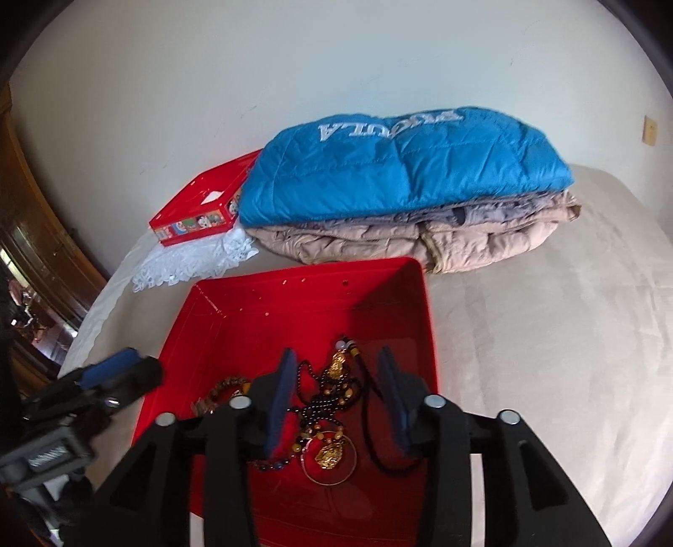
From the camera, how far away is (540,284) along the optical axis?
226 mm

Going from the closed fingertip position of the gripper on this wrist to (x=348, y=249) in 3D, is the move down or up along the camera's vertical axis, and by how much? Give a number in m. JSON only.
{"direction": "up", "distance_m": 0.083}

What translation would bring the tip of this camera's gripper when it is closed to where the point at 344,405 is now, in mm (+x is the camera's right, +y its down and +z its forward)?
(6, 66, 77)

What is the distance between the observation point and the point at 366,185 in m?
0.289

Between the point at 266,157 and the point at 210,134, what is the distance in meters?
0.318

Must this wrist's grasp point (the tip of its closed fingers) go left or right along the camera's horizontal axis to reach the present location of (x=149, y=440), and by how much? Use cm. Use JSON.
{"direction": "left", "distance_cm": 5.7}

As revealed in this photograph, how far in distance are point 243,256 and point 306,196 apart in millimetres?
154

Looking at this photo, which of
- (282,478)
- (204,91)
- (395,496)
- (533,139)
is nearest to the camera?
(395,496)

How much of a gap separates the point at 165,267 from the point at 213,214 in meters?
0.141

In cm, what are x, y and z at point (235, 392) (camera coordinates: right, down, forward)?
(-10.3, 10.8, 23.6)

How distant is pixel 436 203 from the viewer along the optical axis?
271 mm

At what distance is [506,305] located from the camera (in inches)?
8.86

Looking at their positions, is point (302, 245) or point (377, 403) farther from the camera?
point (302, 245)

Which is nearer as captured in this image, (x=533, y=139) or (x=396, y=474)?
(x=396, y=474)

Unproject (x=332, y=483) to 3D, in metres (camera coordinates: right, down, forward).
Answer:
(-0.003, 0.158, 0.164)

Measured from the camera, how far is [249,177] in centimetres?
35.6

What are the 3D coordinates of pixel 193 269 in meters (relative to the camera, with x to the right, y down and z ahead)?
(-0.244, -0.029, 0.394)

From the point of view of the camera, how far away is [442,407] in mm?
71

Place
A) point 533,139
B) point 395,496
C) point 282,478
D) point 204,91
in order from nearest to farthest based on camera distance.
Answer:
point 395,496 < point 282,478 < point 533,139 < point 204,91

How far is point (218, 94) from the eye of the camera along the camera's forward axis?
436 mm

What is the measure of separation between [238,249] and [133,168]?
25.68 inches

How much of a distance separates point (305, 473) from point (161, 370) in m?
0.144

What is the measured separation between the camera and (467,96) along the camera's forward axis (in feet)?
1.217

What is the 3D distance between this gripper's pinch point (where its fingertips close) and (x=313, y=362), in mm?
125

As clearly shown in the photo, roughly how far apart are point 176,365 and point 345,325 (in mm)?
190

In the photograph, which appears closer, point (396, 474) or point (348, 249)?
point (396, 474)

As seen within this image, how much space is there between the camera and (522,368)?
181 millimetres
